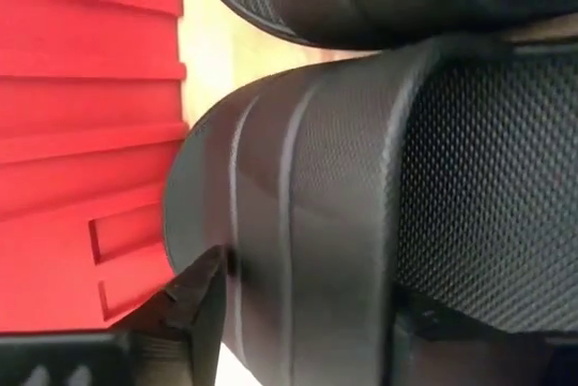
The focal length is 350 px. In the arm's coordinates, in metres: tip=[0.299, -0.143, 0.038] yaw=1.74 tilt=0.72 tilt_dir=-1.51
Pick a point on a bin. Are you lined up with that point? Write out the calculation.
Bin: pixel (23, 160)
Spot straight below the gripper: (271, 257)
Offset right in the image: about -0.093 m
Offset up in the image: about 0.025 m
Image right, in the arm's axes = (cos(yaw), sin(yaw)) = (cos(1.74), sin(1.74)) = (-0.168, 0.986)
Image up, in the arm's axes = (-sin(yaw), cos(yaw)) = (-0.986, -0.168)
Move = offset right * image right + offset up * image up = -0.093 * (-0.168, 0.986) + 0.025 * (-0.986, -0.168) = (-0.009, -0.096) m
New position = tip + move = (0.299, -0.143) + (-0.009, -0.096) = (0.290, -0.239) m
Distance to move = sqrt((-0.009)^2 + (-0.096)^2) = 0.096 m
Lined up (within 0.02 m)? 0.096 >= 0.02, so no
